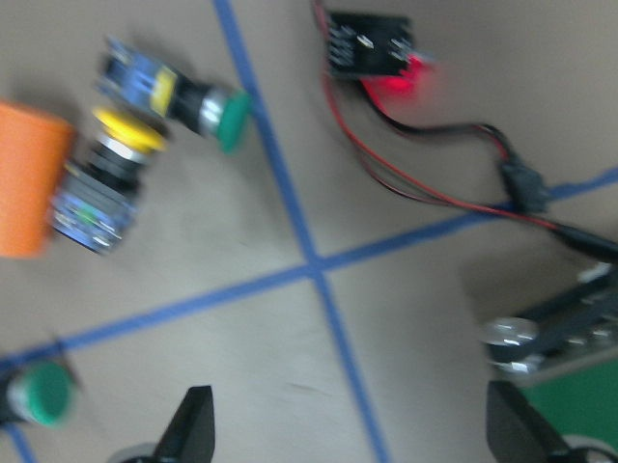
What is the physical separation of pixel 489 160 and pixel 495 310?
0.100 m

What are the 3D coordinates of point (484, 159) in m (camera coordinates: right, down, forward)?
(0.111, -0.048, 0.289)

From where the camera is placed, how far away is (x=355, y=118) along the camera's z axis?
0.284 metres

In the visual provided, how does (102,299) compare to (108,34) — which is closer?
(108,34)

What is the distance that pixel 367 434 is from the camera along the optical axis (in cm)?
31.7

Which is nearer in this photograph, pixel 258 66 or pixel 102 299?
pixel 258 66

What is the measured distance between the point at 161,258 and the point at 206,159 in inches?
2.86

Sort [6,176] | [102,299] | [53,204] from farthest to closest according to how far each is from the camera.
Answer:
[102,299]
[53,204]
[6,176]

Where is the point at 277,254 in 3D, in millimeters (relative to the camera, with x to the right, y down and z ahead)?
(-23, 14, 298)

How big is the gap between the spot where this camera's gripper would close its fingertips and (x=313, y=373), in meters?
0.156

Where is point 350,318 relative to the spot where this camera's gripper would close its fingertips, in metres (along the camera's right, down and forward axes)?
(0.014, 0.001, 0.144)

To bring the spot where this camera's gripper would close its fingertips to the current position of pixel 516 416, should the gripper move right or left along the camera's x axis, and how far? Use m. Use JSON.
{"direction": "right", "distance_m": 0.044}

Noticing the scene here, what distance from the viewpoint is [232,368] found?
310 mm

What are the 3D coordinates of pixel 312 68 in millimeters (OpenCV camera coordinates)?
(0, -103, 280)

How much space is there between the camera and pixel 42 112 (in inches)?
11.25

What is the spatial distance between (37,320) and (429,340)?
267mm

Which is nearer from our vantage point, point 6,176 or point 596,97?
point 6,176

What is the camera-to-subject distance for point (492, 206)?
11.53 inches

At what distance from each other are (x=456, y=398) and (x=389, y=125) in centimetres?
19.3

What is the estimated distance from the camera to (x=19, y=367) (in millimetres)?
308

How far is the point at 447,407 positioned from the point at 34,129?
1.034 feet

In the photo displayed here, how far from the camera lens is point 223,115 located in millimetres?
253

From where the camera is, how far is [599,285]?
0.260 meters

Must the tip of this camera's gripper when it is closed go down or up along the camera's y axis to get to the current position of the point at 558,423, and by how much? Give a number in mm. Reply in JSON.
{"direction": "down", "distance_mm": 44}

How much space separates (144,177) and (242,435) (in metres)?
0.191

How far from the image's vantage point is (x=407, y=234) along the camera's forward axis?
296mm

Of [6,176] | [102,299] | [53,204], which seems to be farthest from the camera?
[102,299]
